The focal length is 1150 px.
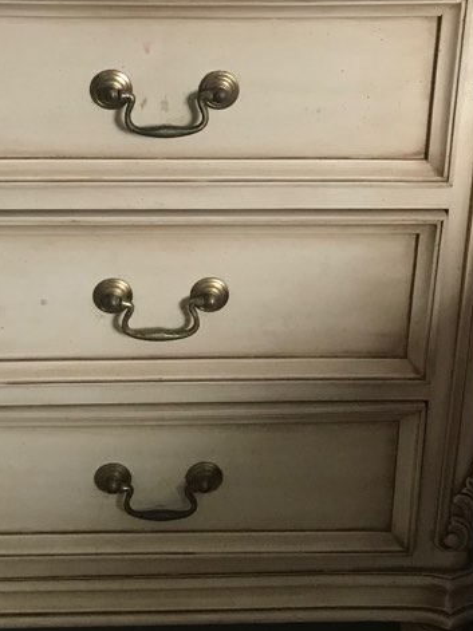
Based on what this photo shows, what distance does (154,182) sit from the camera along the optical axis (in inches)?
36.0

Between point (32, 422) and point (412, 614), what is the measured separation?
41 centimetres

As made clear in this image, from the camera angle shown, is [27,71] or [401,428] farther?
[401,428]

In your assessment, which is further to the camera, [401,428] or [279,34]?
[401,428]

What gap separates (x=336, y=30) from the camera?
88 cm

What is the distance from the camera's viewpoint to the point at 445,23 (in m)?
0.89

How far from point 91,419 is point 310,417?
19cm

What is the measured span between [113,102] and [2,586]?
47 centimetres

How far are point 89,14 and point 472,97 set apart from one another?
31cm

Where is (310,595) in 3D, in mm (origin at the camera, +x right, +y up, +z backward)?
(68, -258, -1113)

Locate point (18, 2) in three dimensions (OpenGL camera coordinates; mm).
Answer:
(-164, 235, -840)

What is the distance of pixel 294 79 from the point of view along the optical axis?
0.89 metres

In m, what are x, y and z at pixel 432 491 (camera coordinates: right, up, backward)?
(0.18, -0.16, -1.08)

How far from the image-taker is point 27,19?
0.85 m

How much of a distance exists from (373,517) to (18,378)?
356 millimetres

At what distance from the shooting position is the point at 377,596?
1121 millimetres

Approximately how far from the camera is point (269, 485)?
3.50 feet

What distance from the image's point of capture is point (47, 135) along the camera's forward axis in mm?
897

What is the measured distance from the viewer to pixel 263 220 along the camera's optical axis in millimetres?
941

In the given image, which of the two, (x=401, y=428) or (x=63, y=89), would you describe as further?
(x=401, y=428)

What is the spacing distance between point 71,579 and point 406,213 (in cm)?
46
